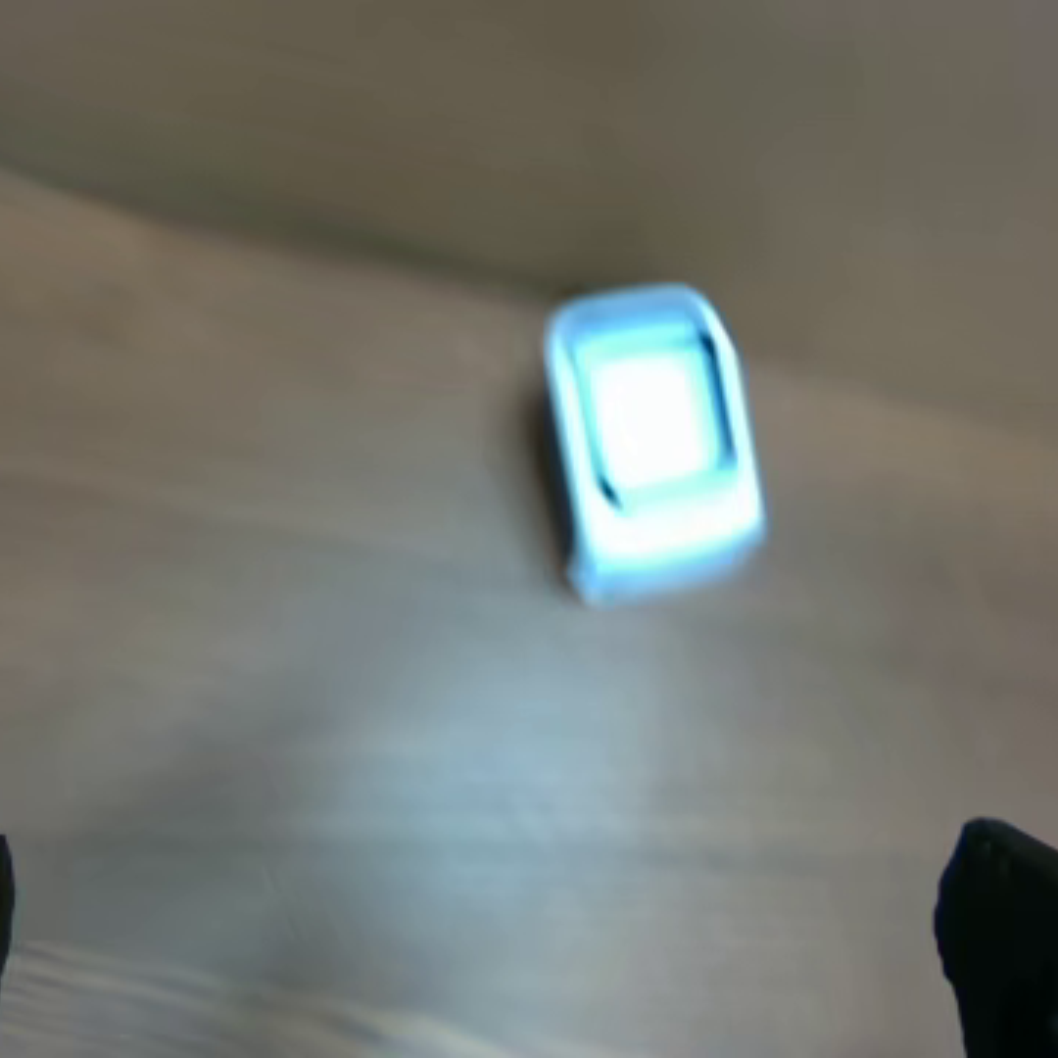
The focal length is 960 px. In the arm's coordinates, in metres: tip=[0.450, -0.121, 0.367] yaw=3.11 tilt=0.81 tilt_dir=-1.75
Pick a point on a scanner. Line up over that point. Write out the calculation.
Scanner: pixel (653, 442)
Where the gripper would land: (322, 872)
Gap right in the image ~ 0.141 m
Gap up in the image ~ 0.193 m
Image right, in the arm's axes = (cos(yaw), sin(yaw)) = (cos(3.11), sin(3.11)) = (-1.000, 0.032)
Image up, in the arm's axes = (-sin(yaw), cos(yaw)) = (-0.032, -1.000)
Move = gap right * image right + gap up * image up = 0.141 * (-1.000, 0.032) + 0.193 * (-0.032, -1.000) = (-0.147, -0.188) m
Goal = tip + move = (0.450, -0.121) + (-0.147, -0.188) = (0.303, -0.309) m
Length of the move = sqrt((-0.147)**2 + (-0.188)**2) = 0.239 m
Lined up before the move (within 0.02 m)? 0.239 >= 0.02, so no
